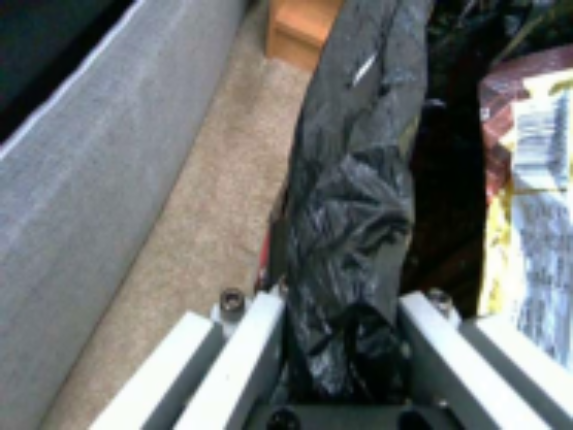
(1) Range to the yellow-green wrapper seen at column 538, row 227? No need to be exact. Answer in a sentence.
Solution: It's roughly 6 inches from the lens.
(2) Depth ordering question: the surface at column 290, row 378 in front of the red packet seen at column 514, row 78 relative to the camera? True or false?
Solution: True
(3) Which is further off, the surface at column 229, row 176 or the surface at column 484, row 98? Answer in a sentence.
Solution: The surface at column 229, row 176 is farther.
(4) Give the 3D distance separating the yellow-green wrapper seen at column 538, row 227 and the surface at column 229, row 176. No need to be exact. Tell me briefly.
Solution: approx 16 inches
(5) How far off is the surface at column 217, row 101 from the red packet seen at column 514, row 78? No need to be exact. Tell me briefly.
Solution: Straight line: 19 inches.
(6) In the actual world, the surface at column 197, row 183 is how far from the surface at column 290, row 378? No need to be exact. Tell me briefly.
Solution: About 16 inches, straight-line.
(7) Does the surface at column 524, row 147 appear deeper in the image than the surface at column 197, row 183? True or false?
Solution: False
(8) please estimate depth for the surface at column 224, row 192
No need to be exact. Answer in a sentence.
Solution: The camera is 18 inches from the surface at column 224, row 192.
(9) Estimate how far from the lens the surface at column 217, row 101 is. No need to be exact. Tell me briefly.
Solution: Roughly 22 inches.
